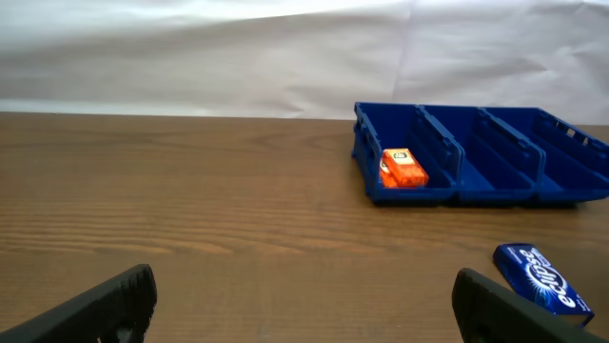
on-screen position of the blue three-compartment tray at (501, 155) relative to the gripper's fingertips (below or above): above
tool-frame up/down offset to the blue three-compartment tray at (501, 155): 4 inches down
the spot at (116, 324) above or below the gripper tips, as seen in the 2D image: below
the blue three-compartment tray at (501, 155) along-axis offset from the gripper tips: 13 inches
